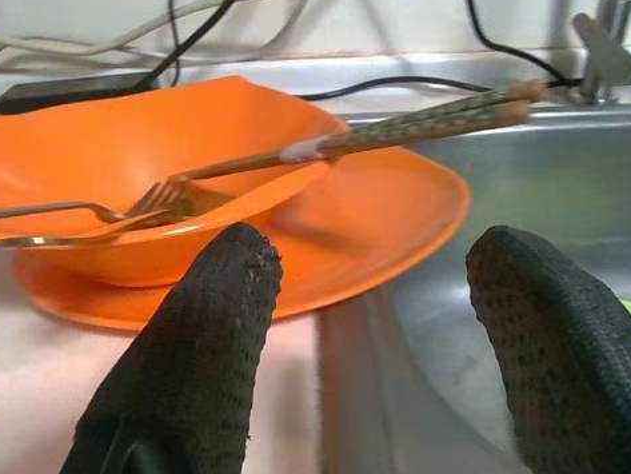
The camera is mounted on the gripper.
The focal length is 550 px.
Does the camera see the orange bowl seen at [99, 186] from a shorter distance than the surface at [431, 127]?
no
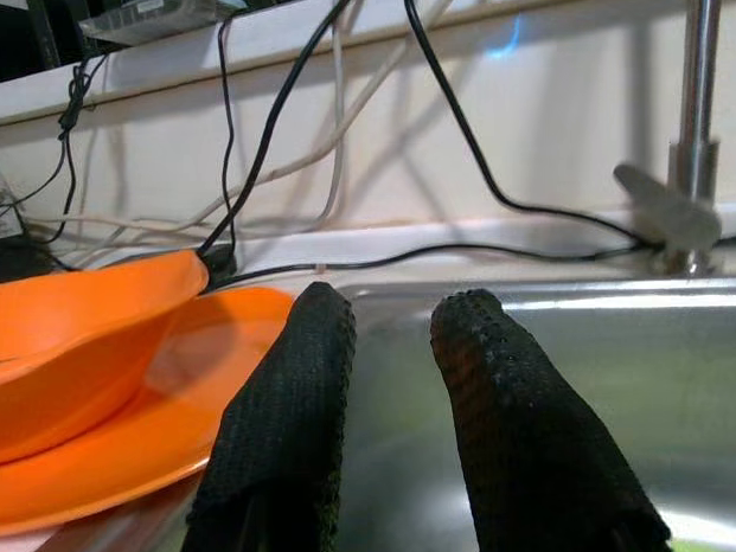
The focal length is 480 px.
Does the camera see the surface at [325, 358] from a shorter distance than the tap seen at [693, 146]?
yes
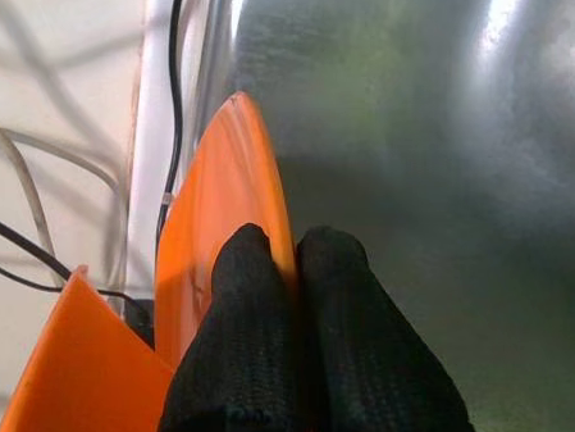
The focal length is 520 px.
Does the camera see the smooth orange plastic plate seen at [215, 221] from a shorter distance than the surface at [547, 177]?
yes
